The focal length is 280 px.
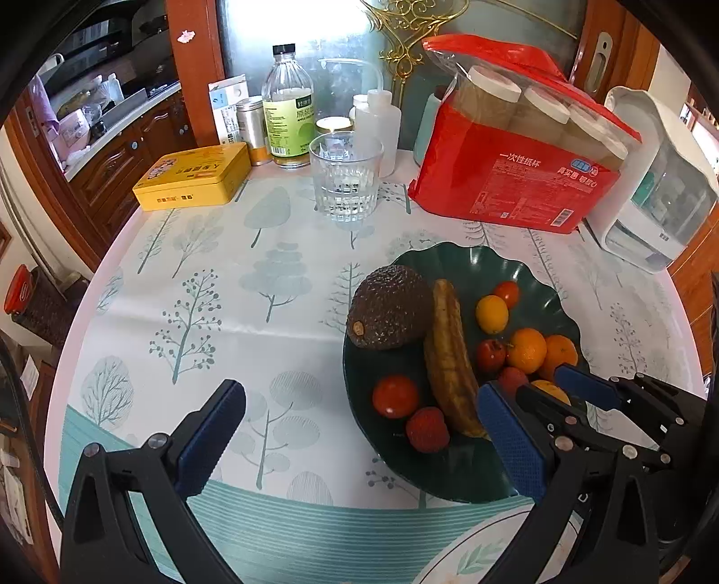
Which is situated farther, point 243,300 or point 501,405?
point 243,300

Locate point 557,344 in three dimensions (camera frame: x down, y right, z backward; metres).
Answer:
(0.036, 0.181, -0.201)

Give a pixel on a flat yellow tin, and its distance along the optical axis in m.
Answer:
[196,177], 0.297 m

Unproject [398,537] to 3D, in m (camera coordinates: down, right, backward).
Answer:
(0.179, 0.031, -0.155)

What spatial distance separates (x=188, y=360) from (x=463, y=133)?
0.338 meters

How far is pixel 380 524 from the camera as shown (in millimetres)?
161

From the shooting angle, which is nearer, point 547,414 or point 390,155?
point 547,414

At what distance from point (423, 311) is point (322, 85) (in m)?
0.413

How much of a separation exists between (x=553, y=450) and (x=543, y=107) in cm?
29.4

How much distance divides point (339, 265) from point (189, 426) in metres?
0.229

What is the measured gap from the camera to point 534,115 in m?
0.184

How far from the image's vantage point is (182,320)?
0.791ft

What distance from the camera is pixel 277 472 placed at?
17.9 centimetres

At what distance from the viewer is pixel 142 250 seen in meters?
0.290

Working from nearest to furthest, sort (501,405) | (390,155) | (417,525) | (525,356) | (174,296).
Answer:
(501,405) → (417,525) → (525,356) → (174,296) → (390,155)

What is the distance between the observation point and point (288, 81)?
27.2 centimetres

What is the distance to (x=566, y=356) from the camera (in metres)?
0.194

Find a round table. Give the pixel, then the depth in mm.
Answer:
(279, 287), 266 mm

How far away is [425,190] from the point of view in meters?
0.308

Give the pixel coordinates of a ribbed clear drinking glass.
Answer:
[346, 179]
